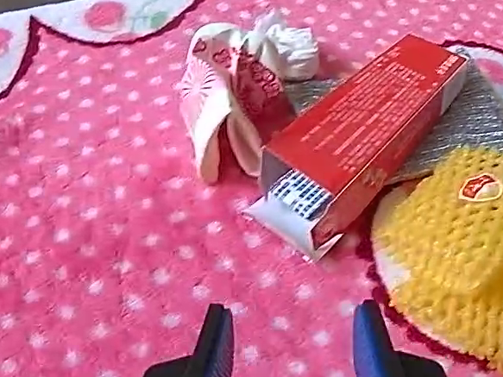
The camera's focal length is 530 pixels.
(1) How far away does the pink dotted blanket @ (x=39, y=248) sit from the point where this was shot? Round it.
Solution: around 22 centimeters
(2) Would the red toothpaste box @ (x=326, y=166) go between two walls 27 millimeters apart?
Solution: no
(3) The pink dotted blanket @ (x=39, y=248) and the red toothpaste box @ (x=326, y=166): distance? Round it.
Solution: around 13 centimeters
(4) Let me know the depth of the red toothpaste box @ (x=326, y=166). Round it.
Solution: around 23 centimeters
